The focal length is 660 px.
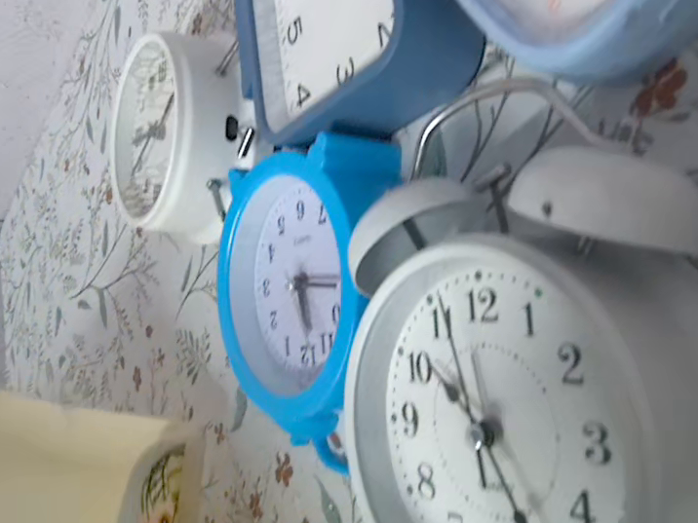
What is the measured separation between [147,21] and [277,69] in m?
0.255

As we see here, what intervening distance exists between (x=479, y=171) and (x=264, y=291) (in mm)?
119

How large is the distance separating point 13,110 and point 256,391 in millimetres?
614

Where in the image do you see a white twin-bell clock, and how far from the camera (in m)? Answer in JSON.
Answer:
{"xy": [539, 420], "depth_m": 0.174}

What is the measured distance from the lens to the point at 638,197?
14.9 centimetres

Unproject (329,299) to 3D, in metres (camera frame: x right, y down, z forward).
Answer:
(-0.008, 0.014, 0.269)

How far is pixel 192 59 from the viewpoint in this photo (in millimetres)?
332

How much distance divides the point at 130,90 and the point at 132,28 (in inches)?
6.17

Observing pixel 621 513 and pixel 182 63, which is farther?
pixel 182 63

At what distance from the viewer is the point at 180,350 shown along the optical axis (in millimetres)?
439

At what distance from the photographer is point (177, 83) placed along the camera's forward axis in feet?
1.059

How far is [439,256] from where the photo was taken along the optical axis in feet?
0.601

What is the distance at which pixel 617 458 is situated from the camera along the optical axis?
6.18 inches

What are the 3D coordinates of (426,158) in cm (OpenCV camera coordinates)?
(3.2, -4.0, 26.5)

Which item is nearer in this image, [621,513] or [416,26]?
[621,513]

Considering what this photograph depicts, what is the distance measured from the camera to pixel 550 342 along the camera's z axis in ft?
0.560

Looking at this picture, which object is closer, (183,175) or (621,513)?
(621,513)

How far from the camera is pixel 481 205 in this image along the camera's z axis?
211 mm
